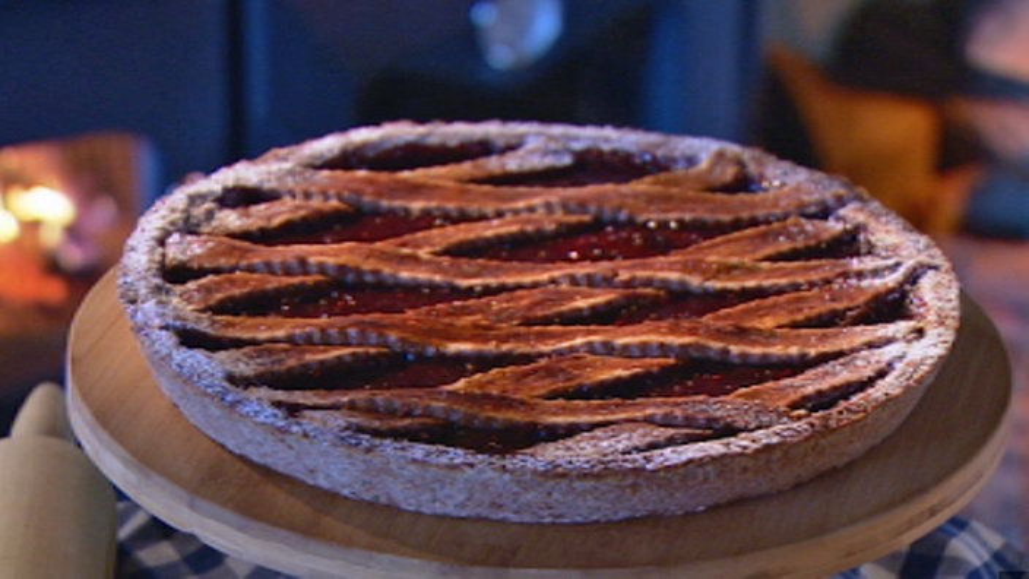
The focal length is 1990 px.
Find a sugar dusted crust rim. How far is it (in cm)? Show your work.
Position in the image: (534, 474)
Opposite edges: (148, 357), (925, 386)
Span in pixels = √((925 − 148)² + (386 − 357)²) = 778 px
Physical span ≈ 23.5 cm
Depth = focal length × physical span / span in pixels = 1990 × 23.5 / 778 = 60.1 cm
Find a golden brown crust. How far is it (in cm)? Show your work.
Position in the image: (541, 322)
Opposite edges: (126, 304), (950, 334)
Span in pixels = √((950 − 126)² + (334 − 304)²) = 825 px
Physical span ≈ 27.7 cm
Depth = focal length × physical span / span in pixels = 1990 × 27.7 / 825 = 66.8 cm
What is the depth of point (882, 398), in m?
0.620
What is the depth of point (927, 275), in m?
0.707
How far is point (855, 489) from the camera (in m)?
0.610
